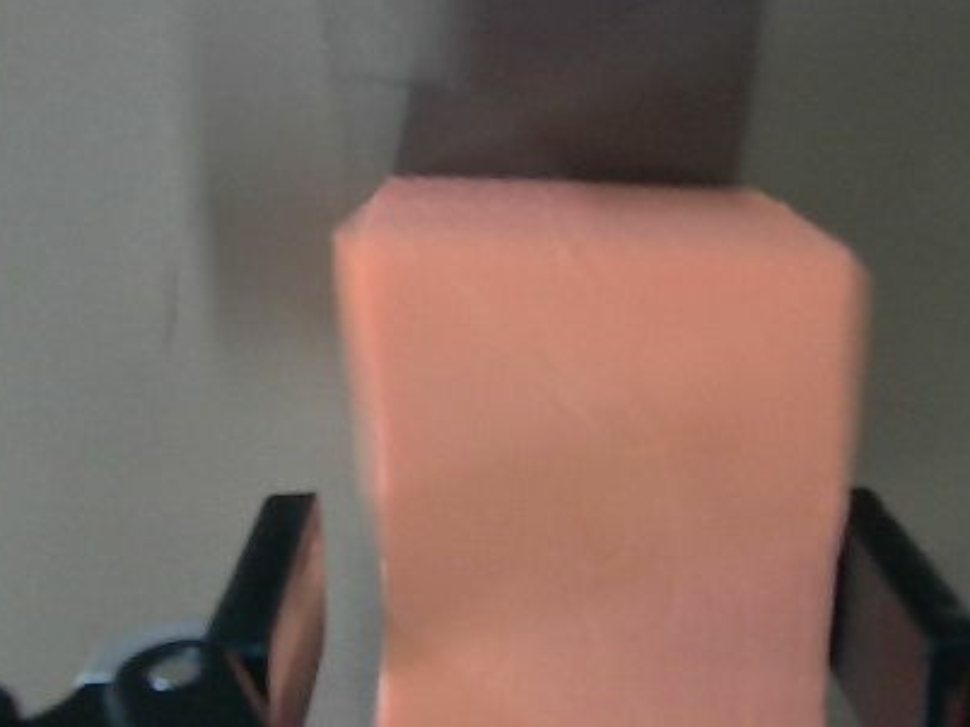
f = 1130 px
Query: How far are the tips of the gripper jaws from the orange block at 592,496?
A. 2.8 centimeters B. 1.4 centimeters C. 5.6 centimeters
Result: A.
